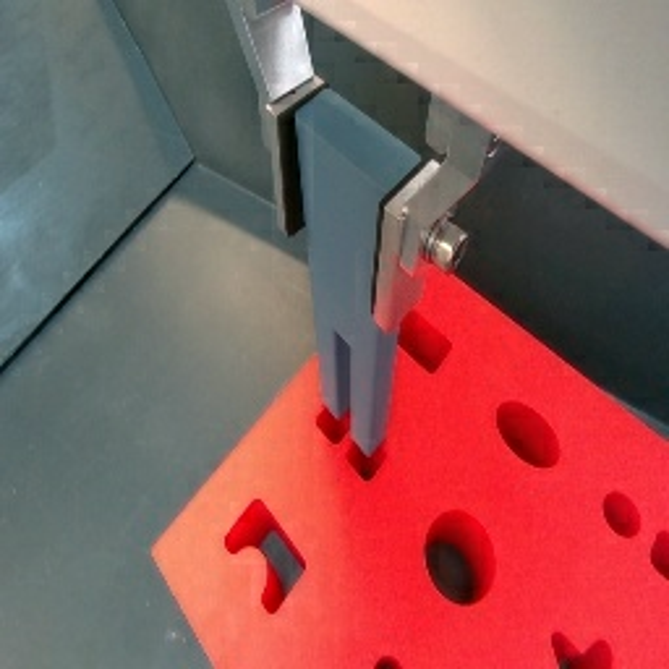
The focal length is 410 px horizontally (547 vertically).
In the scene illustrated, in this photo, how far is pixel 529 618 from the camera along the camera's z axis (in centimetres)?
19.4

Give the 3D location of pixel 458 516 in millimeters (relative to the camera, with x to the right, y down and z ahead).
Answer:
(72, 75, 222)

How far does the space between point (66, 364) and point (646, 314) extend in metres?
0.430

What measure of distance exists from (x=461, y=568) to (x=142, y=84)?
1.424 feet

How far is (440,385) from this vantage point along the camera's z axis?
251mm

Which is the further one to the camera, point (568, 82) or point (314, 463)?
point (314, 463)

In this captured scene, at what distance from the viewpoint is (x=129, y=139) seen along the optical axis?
0.403m

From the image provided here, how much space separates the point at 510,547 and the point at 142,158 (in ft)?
1.336

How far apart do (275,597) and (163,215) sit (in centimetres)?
30.1

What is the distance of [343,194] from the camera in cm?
12.5

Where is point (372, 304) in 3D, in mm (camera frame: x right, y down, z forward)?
(15, -8, 139)

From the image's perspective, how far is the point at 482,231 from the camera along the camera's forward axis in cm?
29.7

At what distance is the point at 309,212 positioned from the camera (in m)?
0.148

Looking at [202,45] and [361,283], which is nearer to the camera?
[361,283]

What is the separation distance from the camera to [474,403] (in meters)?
0.244

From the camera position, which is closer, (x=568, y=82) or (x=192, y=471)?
(x=568, y=82)

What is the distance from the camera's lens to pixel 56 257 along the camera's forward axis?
364 millimetres

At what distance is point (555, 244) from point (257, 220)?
25.5 cm

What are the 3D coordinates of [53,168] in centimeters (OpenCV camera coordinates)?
(-24.9, -11.4, 36.8)

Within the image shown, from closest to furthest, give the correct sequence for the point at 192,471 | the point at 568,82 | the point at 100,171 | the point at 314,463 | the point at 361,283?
the point at 568,82 → the point at 361,283 → the point at 314,463 → the point at 192,471 → the point at 100,171

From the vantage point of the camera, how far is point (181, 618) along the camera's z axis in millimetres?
250

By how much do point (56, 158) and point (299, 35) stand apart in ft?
1.145

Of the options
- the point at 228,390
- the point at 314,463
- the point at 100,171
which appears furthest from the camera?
the point at 100,171
